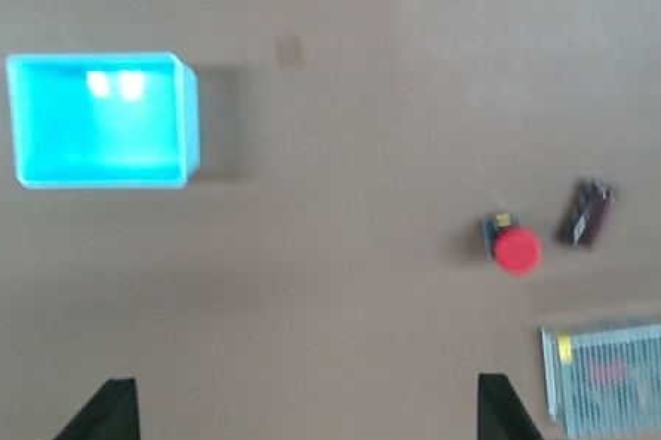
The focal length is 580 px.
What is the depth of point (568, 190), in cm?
55.1
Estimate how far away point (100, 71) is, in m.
0.540
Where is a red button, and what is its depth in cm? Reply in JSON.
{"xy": [517, 248], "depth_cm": 48.1}
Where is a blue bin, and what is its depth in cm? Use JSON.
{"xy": [100, 120], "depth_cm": 54.9}
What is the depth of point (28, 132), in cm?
49.4
